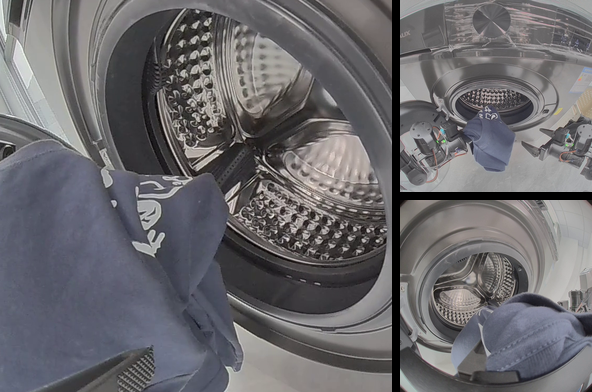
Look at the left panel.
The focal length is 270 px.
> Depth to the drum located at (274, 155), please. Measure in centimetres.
54.1 centimetres.
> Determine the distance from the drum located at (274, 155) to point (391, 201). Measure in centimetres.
44.9 centimetres.
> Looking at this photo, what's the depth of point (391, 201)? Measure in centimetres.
10.5 centimetres.
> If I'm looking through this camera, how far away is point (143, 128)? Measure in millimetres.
330 millimetres.
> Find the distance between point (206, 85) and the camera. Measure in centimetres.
51.8 centimetres.
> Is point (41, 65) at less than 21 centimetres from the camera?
No.
